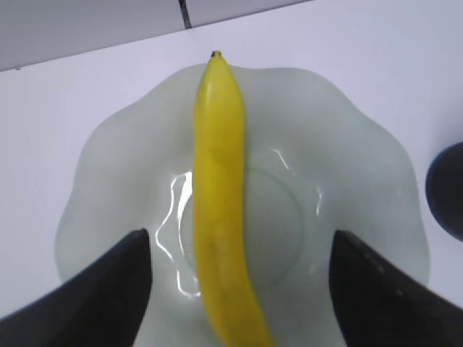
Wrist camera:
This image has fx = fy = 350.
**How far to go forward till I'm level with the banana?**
6.3 centimeters.

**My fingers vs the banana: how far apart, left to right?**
0.1 centimeters left.

